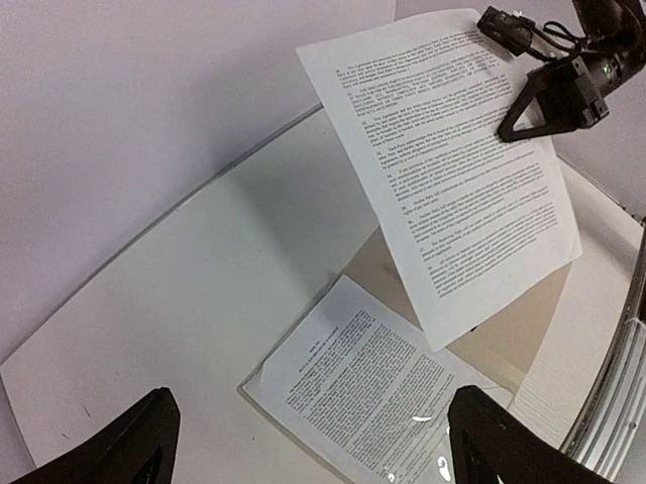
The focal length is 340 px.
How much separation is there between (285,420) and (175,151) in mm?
441

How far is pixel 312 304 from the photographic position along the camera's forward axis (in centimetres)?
47.2

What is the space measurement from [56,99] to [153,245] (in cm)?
29.0

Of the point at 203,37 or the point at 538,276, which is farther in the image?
the point at 203,37

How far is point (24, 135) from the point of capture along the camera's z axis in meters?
0.314

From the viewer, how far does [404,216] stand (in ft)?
0.922

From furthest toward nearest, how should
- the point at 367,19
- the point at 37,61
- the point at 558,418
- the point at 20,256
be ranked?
the point at 367,19
the point at 20,256
the point at 558,418
the point at 37,61

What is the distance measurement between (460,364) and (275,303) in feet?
0.887

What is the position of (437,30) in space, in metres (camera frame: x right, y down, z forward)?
(0.126, -0.208, 0.290)

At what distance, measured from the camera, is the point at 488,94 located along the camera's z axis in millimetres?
287

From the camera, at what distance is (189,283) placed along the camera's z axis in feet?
1.632

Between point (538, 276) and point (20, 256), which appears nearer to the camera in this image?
point (538, 276)

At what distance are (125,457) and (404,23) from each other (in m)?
0.379

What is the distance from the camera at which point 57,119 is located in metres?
0.340

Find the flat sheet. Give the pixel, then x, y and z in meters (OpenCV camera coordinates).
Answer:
[363, 393], at (0.064, 0.200, 0.402)

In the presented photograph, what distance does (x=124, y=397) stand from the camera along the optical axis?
405mm

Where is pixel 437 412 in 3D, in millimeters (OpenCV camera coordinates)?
(158, 225, 379)

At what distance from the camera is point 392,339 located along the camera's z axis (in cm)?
43.7

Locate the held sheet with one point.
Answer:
(454, 171)
